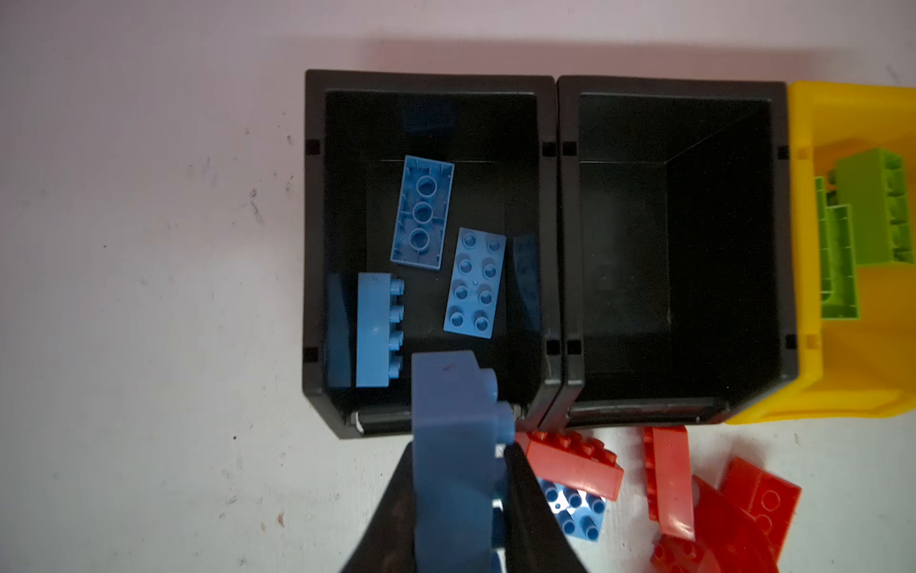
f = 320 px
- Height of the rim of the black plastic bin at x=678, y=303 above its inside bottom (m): 0.075
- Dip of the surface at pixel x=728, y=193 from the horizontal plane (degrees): 86
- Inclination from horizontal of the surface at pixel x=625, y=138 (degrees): 88
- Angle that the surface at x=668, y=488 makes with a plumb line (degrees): 60
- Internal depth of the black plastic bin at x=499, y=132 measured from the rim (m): 0.078
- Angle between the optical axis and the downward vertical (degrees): 3
